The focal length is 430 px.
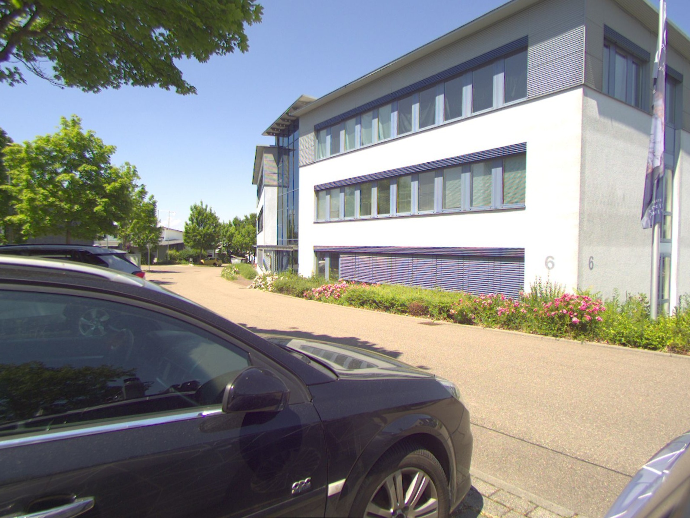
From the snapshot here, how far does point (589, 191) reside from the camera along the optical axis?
1277 centimetres

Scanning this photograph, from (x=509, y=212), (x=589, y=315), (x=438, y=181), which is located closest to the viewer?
(x=589, y=315)

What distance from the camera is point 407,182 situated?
60.0ft

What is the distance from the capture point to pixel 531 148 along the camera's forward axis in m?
13.7

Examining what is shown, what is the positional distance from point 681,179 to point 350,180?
13.0 metres

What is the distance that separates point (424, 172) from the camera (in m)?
17.4

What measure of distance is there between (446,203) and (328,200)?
25.0 ft

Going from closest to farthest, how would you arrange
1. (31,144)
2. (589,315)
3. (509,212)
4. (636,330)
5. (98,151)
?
(636,330), (589,315), (509,212), (31,144), (98,151)

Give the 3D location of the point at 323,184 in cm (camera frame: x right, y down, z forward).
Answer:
(-117, -382, 2281)

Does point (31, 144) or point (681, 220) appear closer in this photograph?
point (681, 220)

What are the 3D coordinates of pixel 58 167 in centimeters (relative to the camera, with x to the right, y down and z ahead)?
(-1586, -486, 2254)

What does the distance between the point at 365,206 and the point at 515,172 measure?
7.97 meters

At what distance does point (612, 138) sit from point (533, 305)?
652cm

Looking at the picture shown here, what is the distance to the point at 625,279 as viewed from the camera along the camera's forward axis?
1437 cm

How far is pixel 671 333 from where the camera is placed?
8.24 metres

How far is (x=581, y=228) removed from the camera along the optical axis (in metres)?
12.6

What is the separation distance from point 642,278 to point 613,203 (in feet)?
10.7

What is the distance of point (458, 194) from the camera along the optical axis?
16.3 meters

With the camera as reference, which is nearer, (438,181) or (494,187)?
(494,187)

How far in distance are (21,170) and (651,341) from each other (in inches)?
1041

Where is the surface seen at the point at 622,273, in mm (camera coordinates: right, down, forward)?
(8725, 431, 14233)

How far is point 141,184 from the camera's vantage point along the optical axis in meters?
38.6

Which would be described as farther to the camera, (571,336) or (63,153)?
(63,153)
